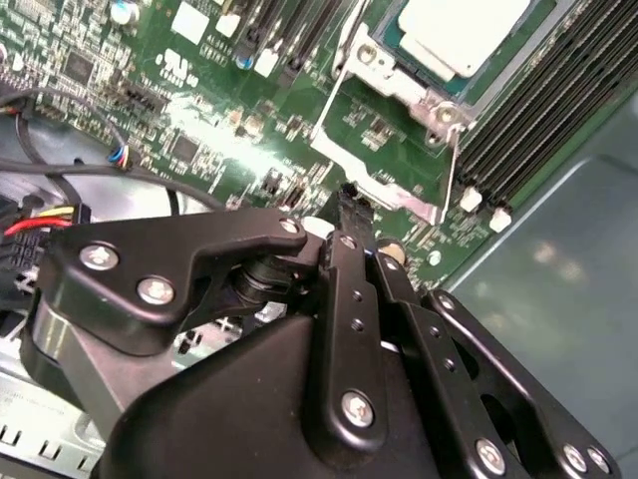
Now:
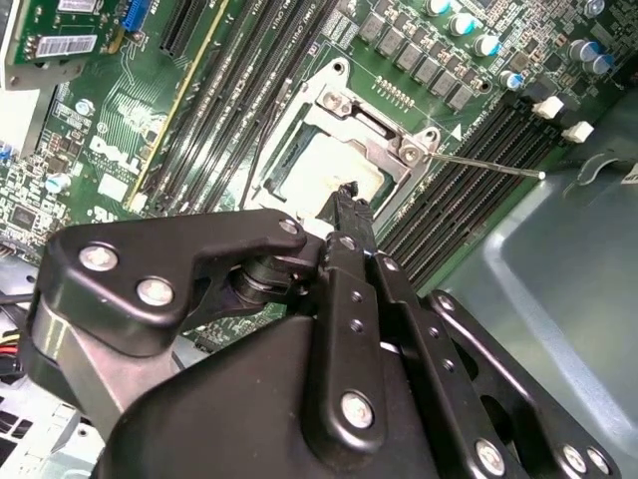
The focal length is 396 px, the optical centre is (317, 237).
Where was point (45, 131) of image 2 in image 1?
out of view
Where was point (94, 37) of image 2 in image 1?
out of view
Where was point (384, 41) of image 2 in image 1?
out of view
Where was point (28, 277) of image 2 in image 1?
[76, 160]
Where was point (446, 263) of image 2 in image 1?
[580, 130]
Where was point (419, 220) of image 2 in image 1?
[557, 68]
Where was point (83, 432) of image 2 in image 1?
hidden
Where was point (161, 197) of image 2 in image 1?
[252, 32]
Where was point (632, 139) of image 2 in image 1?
out of view
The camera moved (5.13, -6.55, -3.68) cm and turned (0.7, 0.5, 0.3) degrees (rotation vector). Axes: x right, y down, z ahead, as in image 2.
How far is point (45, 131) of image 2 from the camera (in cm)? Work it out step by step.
Match in image 1: out of view, so can't triangulate
Depth by eye ≈ 19.6 cm
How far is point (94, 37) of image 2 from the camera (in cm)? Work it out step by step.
Match in image 1: out of view, so can't triangulate
Depth by eye ≈ 14.9 cm
